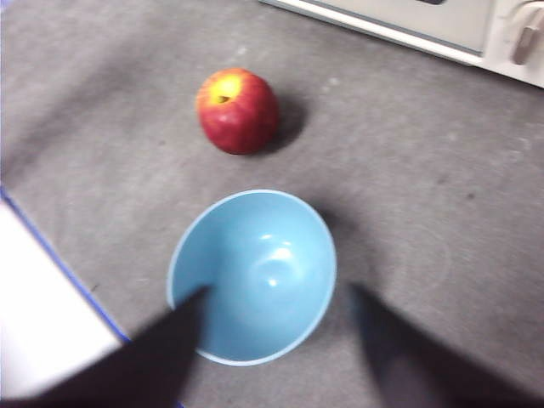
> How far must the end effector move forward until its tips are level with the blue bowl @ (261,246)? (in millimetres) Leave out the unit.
175
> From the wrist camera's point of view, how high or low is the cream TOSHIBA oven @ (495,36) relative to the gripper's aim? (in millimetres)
up 84
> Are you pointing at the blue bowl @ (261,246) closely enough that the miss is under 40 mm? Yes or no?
no
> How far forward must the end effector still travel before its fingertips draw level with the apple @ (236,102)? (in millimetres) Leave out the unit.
228
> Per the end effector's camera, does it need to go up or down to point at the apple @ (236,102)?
up
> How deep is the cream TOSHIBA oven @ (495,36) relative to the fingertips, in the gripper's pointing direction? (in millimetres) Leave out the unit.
191
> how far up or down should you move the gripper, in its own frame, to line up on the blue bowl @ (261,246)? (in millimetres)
down 75
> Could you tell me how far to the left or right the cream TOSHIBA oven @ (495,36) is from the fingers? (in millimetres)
right 153
